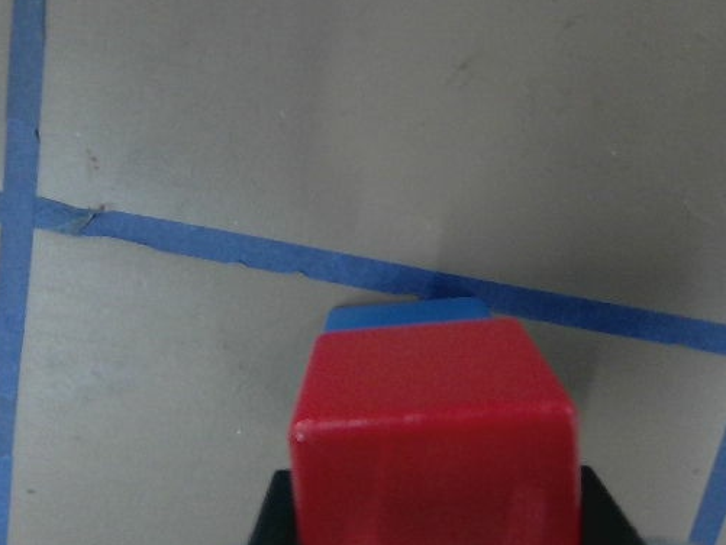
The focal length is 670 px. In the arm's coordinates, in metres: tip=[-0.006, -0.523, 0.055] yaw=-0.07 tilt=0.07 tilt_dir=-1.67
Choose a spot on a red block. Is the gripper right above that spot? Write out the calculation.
Red block: at (434, 448)
Spot straight below the gripper: (432, 506)
Gap right in the image ≈ -0.002 m
Gap up in the image ≈ 0.029 m
Image right, in the arm's axes = (cos(yaw), sin(yaw)) = (cos(-0.07), sin(-0.07)) = (0.998, -0.070)
Image up, in the arm's axes = (-sin(yaw), cos(yaw)) = (0.070, 0.998)
Move = gap right × image right + gap up × image up = -0.002 × (0.998, -0.070) + 0.029 × (0.070, 0.998) = (0.000, 0.029) m
New position = tip + move = (-0.006, -0.523) + (0.000, 0.029) = (-0.006, -0.494) m
Distance to move = √(0.000² + 0.029²) = 0.029 m
Lined up (within 0.02 m)? 0.029 ≥ 0.02, so no
